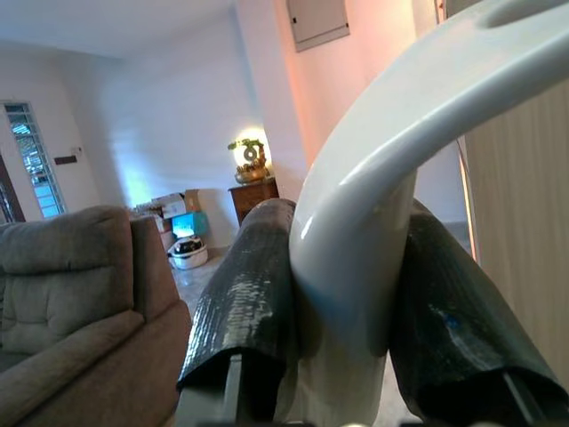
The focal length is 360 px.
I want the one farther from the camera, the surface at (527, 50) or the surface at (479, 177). The surface at (479, 177).
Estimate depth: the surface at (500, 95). 5.8 cm.
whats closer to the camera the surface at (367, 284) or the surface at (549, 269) The surface at (367, 284).
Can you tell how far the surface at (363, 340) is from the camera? 6.9 cm.
